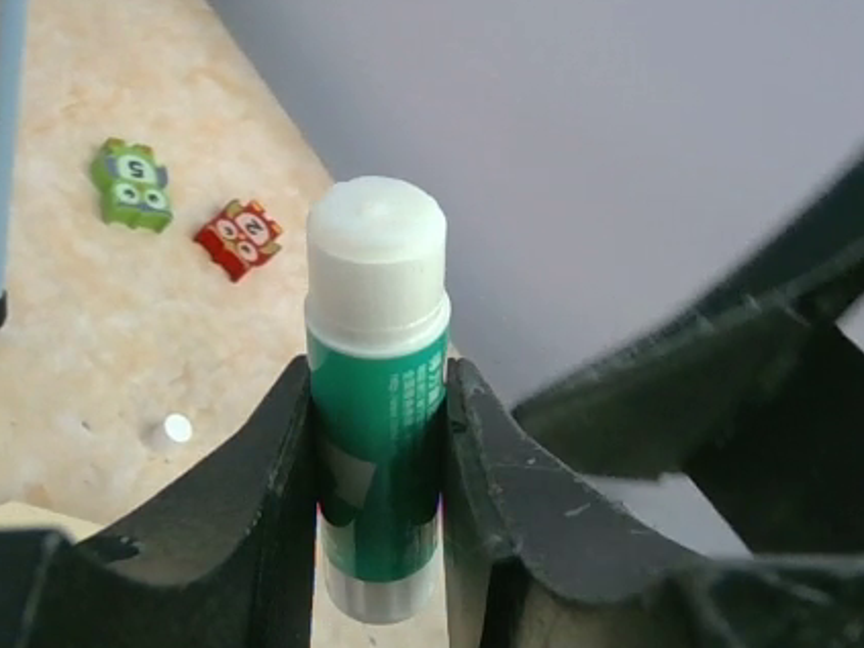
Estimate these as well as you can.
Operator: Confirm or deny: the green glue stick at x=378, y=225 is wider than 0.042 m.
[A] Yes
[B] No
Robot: [B]
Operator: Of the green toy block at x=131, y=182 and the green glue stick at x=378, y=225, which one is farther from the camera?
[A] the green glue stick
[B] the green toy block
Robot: [B]
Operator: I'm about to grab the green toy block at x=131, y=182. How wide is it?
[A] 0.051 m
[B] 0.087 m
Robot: [A]
